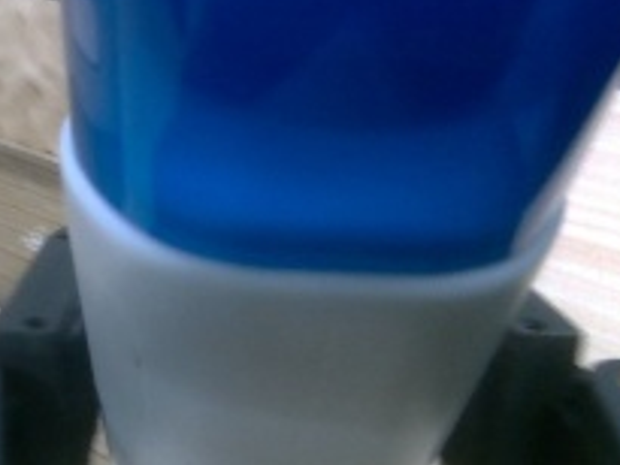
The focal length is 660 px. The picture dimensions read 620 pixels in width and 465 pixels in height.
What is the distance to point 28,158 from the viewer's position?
0.26m

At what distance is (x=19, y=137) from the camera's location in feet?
0.84

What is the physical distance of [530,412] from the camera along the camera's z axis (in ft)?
0.25

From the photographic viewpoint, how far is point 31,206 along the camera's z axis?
24.0cm
